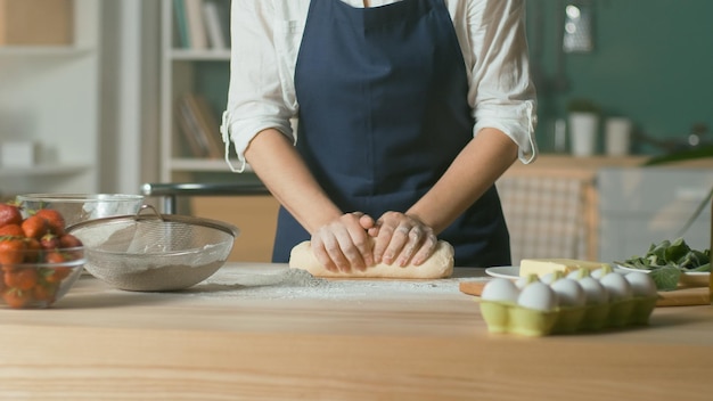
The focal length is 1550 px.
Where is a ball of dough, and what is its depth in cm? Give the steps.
Location: (380, 269)
Opposite edges: (289, 263), (452, 267)
Size in the image = √((452 - 289)² + (267 - 263)²) = 163 px
Real size ≈ 27.0 cm
Distance from the camera = focal length · real size / size in the image = 1550 · 27.0 / 163 = 256.7 cm
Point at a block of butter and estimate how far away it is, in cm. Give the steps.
Location: (555, 266)
Opposite edges: (519, 267), (607, 263)
Size in the image = √((607 - 519)² + (267 - 263)²) = 88 px
Real size ≈ 13.4 cm
Distance from the camera = focal length · real size / size in the image = 1550 · 13.4 / 88 = 236.0 cm
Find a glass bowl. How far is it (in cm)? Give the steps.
Location: (81, 205)
Opposite edges: (17, 203), (140, 205)
Size in the image = √((140 - 17)² + (205 - 203)²) = 123 px
Real size ≈ 20.1 cm
Distance from the camera = focal length · real size / size in the image = 1550 · 20.1 / 123 = 253.3 cm
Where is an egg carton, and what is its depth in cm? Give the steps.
Location: (565, 318)
Opposite edges: (485, 320), (652, 311)
Size in the image = √((652 - 485)² + (320 - 311)²) = 167 px
Real size ≈ 21.9 cm
Distance from the camera = focal length · real size / size in the image = 1550 · 21.9 / 167 = 203.3 cm
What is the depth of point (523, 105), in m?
2.979
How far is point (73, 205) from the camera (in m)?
2.529
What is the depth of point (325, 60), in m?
3.127
